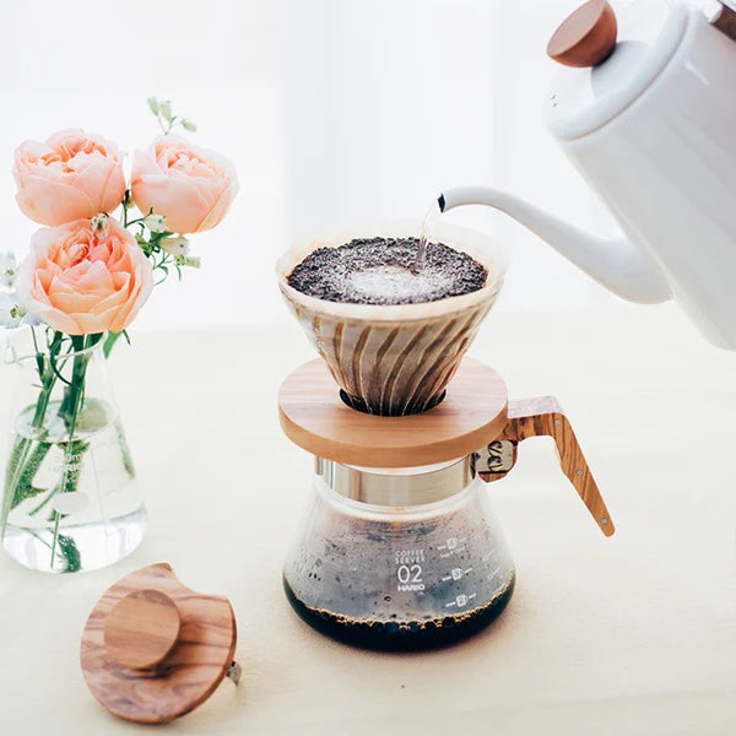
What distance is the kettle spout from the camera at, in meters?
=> Roughly 0.907 m.
